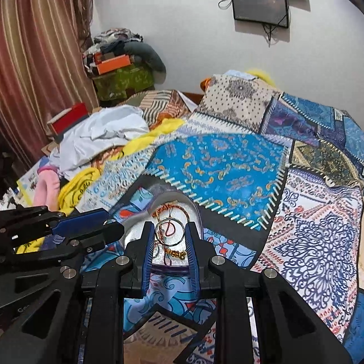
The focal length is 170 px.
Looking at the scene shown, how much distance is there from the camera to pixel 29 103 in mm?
964

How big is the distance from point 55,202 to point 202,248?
585 mm

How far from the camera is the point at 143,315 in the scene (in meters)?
0.139

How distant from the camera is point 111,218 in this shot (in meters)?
0.229

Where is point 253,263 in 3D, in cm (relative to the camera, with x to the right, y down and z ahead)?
(8.4, 9.0, 17.0)

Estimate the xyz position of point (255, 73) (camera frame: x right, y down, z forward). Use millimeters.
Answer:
(600, -849, 1084)

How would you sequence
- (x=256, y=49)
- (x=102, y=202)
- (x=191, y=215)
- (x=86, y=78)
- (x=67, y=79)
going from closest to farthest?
(x=191, y=215) → (x=102, y=202) → (x=256, y=49) → (x=67, y=79) → (x=86, y=78)

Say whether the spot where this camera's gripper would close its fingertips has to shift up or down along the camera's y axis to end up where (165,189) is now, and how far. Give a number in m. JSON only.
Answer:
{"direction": "up", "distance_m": 0.029}

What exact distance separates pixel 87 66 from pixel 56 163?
123.9cm

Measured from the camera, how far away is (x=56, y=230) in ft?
0.385

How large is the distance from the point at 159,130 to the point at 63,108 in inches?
57.22

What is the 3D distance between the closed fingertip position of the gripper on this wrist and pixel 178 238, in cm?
6.5

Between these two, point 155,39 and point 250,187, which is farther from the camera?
point 155,39

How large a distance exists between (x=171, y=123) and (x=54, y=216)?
48.1cm

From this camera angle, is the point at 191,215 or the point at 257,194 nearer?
the point at 191,215

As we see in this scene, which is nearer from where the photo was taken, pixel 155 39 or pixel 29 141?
pixel 29 141

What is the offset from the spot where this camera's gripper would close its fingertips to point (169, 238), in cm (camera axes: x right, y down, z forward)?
(-0.3, 2.4, 6.0)

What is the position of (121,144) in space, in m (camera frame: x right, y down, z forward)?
(-0.228, -0.145, 0.628)

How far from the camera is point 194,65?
1281mm

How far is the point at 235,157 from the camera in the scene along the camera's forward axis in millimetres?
295

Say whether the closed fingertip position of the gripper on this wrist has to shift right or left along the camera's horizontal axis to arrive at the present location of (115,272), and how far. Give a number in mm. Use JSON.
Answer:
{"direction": "left", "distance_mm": 19}

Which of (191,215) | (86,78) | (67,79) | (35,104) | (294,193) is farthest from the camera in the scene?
(86,78)

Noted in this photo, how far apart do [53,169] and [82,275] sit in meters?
0.683

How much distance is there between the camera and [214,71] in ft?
4.107

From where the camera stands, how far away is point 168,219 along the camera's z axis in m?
0.205

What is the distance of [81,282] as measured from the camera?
5.8cm

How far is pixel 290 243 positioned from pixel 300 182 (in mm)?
122
